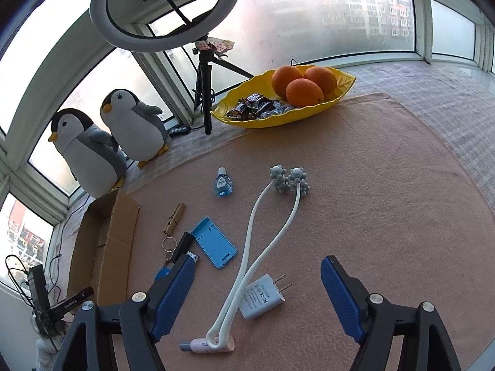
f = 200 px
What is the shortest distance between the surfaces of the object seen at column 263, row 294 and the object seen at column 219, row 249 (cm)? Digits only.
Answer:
5.5
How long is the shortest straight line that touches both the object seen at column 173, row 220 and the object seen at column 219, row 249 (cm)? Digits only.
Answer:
4.1
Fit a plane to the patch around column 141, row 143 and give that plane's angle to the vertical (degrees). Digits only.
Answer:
5
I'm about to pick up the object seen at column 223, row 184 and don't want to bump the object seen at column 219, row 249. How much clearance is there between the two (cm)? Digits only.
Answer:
3.8
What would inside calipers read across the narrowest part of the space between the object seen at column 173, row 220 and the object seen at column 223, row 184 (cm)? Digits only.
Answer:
6.2
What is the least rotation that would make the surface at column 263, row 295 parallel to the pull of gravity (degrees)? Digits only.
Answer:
89
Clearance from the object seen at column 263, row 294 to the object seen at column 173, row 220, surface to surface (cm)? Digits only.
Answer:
16.8
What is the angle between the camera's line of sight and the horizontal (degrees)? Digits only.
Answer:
48
